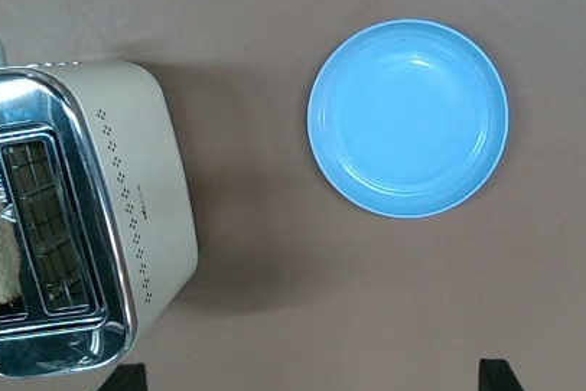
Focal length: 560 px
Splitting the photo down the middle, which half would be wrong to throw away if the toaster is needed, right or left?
Left.
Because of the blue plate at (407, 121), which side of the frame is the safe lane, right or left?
Left.
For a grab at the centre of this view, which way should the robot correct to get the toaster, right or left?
Left.
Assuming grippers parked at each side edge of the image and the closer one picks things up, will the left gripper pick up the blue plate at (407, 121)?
No.
